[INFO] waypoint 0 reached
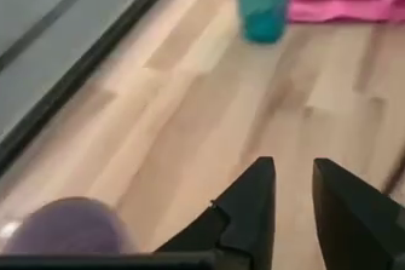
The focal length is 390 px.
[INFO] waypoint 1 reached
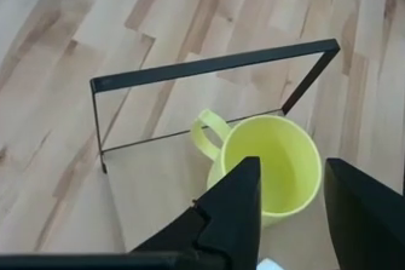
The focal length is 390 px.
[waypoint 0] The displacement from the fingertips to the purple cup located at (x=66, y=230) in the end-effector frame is one hundred fifty-six millimetres left, one hundred thirty-five millimetres down and one hundred forty-nine millimetres forward.
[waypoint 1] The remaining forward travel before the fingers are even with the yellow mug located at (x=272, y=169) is two hundred forty-seven millimetres.
